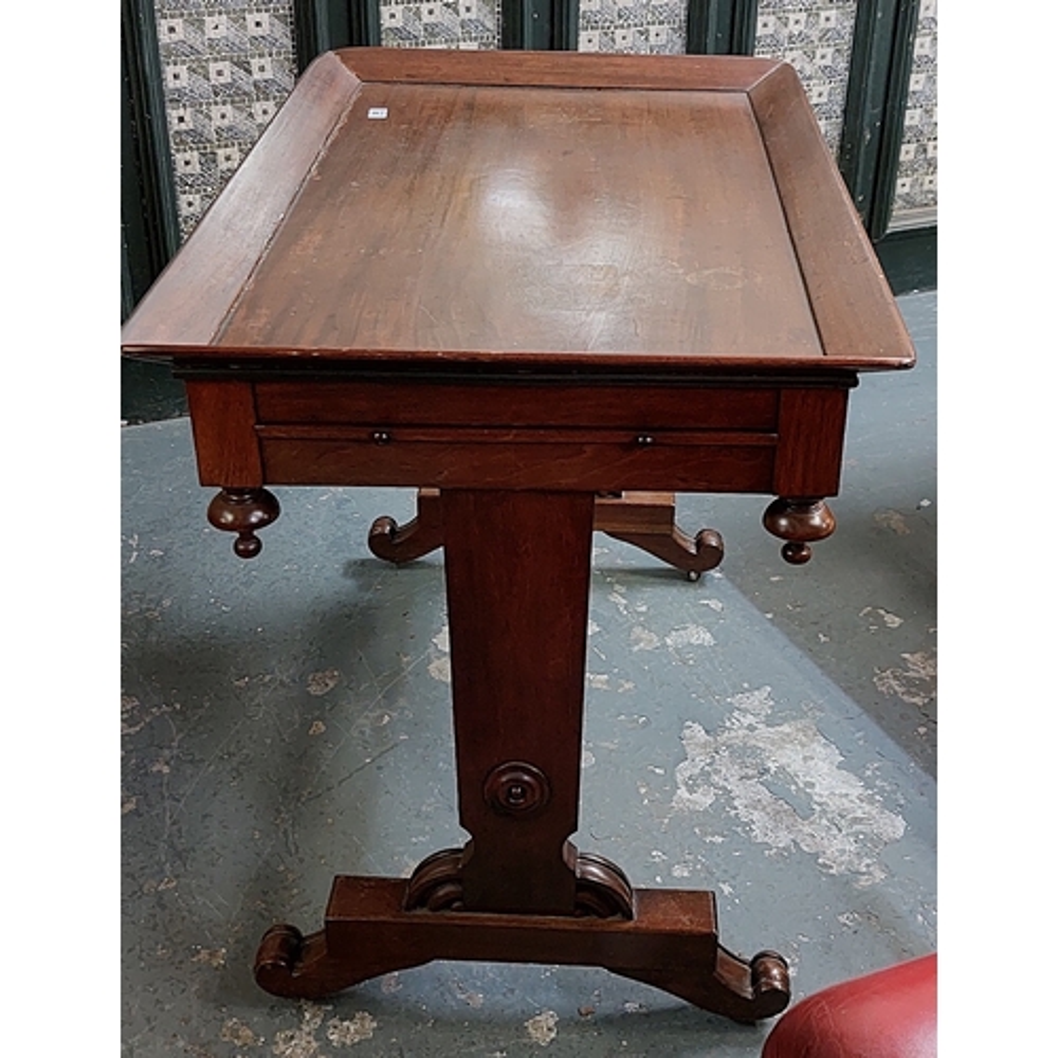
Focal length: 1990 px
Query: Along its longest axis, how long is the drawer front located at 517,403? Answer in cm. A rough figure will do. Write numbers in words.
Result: forty-six centimetres
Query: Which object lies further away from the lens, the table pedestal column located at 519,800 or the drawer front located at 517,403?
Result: the table pedestal column
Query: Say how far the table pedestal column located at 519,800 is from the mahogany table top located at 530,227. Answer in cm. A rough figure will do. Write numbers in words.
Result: fifty-nine centimetres
